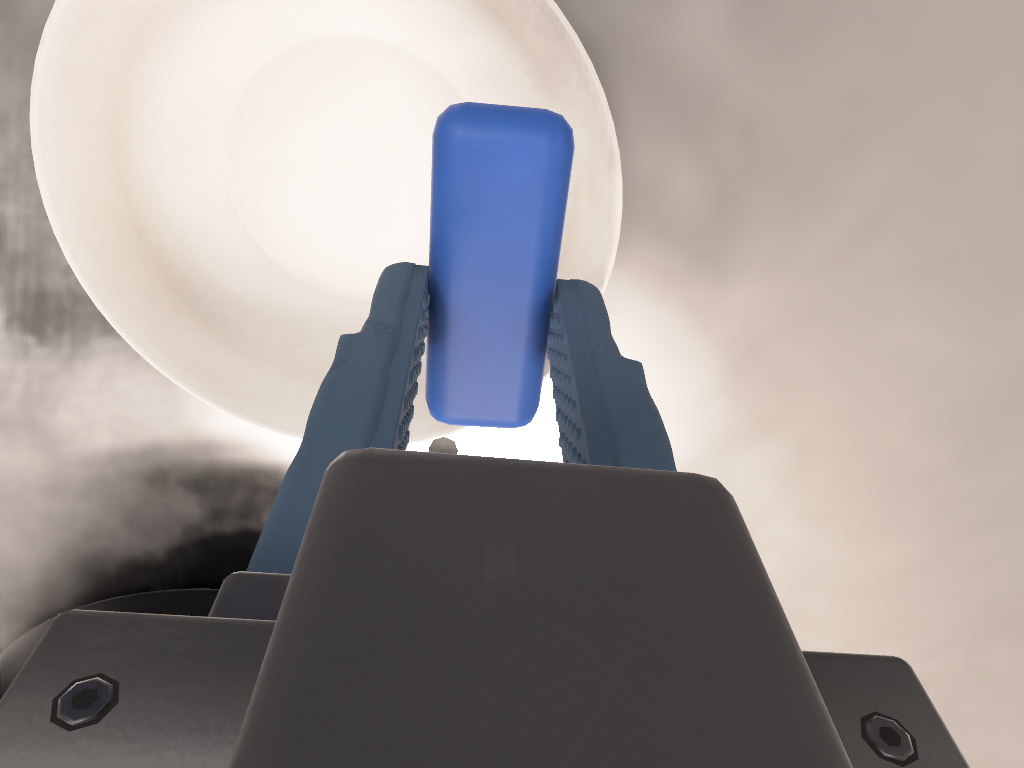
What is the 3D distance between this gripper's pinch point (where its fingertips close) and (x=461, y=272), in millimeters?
18

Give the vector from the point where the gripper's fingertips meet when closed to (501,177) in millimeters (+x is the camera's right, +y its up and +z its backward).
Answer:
(3, 22, 28)

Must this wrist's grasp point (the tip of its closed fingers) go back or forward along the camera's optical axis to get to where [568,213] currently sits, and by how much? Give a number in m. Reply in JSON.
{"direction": "forward", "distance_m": 0.046}

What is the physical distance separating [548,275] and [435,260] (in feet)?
0.084

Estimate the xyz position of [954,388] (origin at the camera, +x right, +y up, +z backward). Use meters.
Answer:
(0.182, -0.002, -0.279)

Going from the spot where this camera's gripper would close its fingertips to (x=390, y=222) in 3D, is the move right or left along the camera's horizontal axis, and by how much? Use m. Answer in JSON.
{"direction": "left", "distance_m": 0.036}

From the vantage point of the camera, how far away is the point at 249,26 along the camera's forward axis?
194 mm

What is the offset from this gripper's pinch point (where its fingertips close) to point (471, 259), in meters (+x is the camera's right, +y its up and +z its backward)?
(-0.004, 0.007, 0.018)

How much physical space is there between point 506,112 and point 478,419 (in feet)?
0.242

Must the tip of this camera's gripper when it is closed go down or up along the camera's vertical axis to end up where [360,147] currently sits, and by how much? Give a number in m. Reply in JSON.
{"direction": "up", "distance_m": 0.055}

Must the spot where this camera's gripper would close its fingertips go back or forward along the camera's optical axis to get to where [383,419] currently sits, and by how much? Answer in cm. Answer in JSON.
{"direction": "back", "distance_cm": 6.0}

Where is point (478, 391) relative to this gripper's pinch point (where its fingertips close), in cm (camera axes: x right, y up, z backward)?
(-0.3, -2.2, -0.1)

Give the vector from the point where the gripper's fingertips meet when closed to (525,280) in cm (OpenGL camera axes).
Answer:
(0.8, 0.3, 1.5)

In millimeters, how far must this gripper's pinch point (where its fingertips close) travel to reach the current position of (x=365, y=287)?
90

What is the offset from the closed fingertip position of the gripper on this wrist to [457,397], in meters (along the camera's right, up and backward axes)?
(-0.008, -0.023, -0.001)

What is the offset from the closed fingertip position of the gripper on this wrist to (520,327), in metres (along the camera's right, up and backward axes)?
(0.007, -0.007, 0.009)

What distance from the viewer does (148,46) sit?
7.40 inches

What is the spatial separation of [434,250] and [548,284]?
2.7 cm

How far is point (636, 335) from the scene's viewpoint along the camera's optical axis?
26.3 cm

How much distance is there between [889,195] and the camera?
0.769ft
